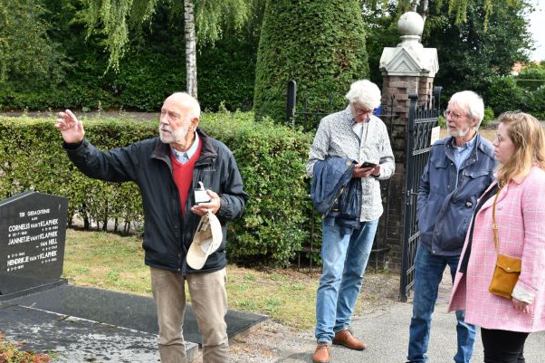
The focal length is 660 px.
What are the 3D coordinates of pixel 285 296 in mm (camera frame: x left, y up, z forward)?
(-128, -1123, 6419)

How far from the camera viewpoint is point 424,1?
888 inches

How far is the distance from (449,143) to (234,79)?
26.1m

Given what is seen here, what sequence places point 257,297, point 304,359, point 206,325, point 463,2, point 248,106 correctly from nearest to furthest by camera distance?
point 206,325, point 304,359, point 257,297, point 463,2, point 248,106

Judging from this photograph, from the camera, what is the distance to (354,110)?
4.80m

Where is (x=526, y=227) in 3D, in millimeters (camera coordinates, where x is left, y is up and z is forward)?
(-1267, -230, 3271)

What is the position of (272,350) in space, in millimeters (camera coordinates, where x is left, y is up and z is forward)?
(3, -1303, 5061)

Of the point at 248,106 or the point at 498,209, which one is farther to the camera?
the point at 248,106

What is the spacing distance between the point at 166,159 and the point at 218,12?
17600 millimetres

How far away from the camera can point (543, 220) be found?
10.6 ft

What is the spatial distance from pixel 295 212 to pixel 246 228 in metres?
0.58

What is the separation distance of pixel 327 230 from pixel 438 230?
867 mm

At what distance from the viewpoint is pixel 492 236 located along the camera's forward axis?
3434 mm

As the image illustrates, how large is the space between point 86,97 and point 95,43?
8.08 feet

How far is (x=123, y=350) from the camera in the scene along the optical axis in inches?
182

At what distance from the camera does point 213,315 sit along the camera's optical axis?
3.84m

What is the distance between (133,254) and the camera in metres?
7.96

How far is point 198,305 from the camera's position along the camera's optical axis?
12.6ft

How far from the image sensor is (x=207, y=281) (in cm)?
381

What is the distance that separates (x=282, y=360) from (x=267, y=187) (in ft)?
8.54

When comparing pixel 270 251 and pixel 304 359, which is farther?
pixel 270 251

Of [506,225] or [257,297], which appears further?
[257,297]

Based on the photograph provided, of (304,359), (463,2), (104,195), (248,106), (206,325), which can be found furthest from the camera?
(248,106)
